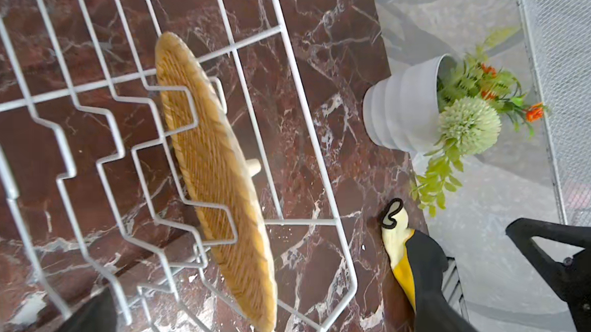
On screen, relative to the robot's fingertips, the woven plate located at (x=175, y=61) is higher.
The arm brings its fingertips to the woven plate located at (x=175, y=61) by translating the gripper 0.048 m left, 0.035 m up and 0.111 m forward.
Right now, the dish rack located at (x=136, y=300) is 0.209 m from the gripper tips.
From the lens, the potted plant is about 0.408 m away.
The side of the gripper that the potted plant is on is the right.
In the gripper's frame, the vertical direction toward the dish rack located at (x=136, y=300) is down.
